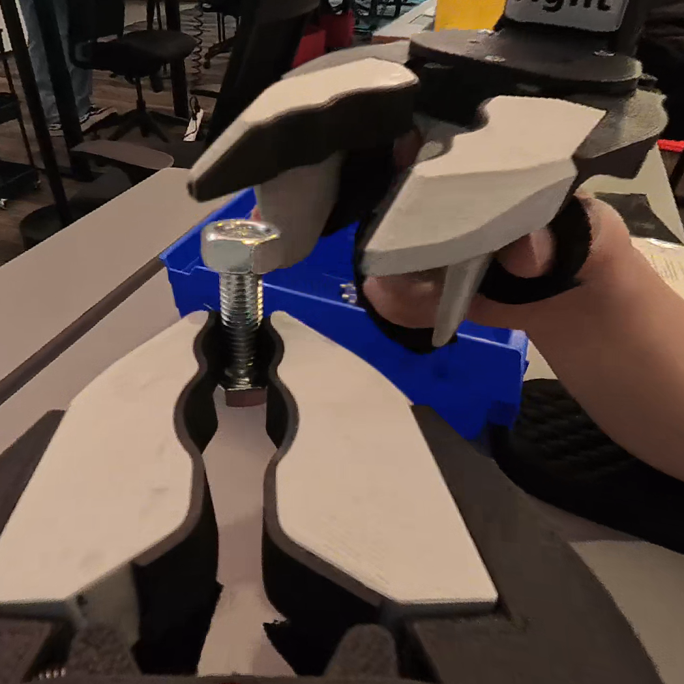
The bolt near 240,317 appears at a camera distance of 118 mm.
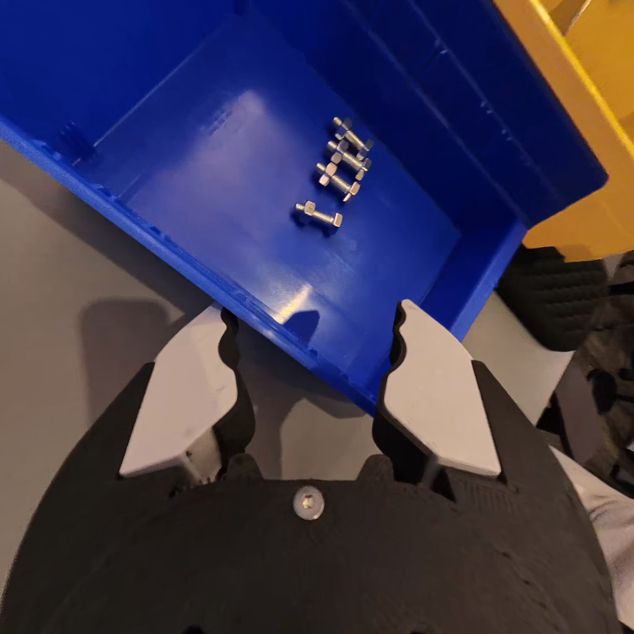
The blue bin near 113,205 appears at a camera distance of 97 mm.
